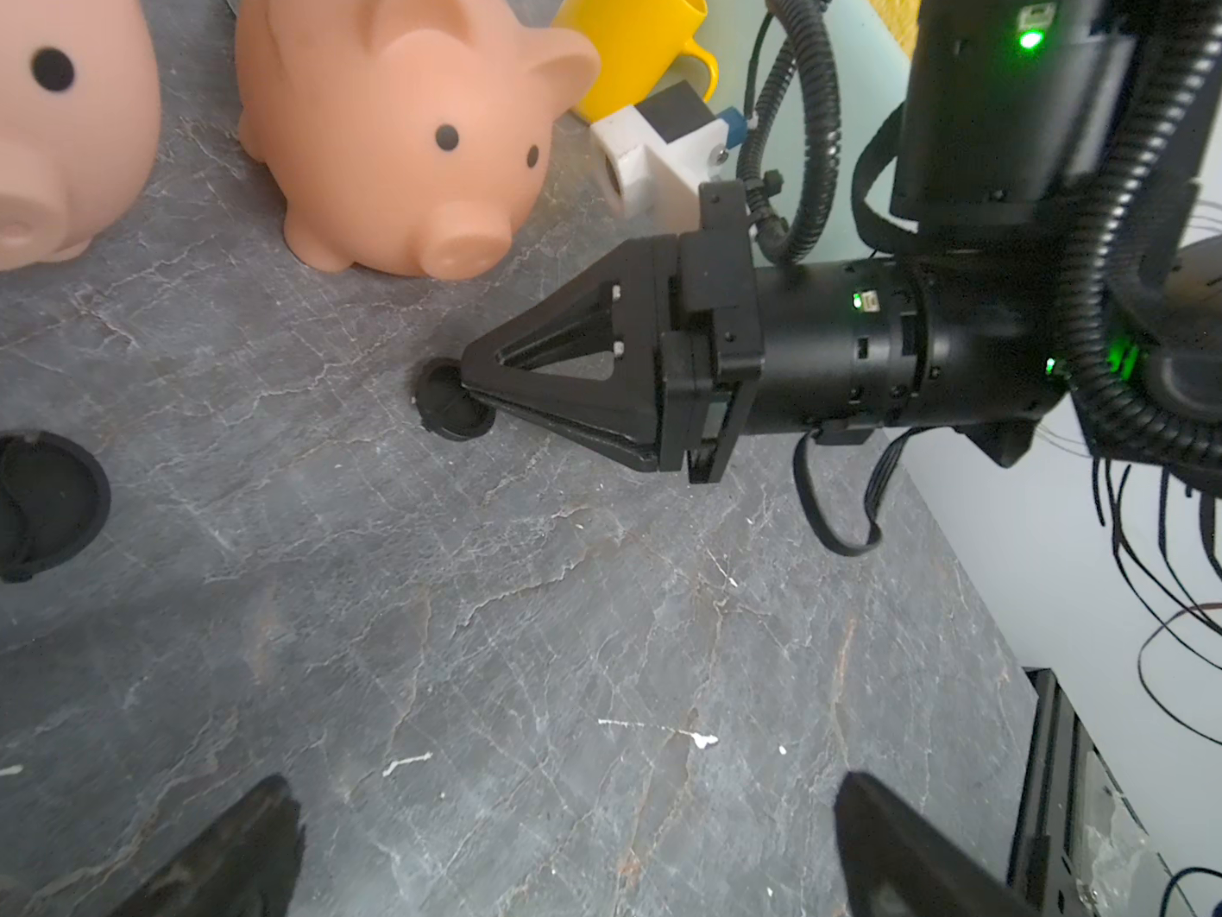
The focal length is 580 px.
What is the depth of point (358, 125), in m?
0.178
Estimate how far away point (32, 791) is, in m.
0.126
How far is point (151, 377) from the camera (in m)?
0.177
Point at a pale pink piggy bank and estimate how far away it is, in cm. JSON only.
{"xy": [406, 95], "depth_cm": 17.4}
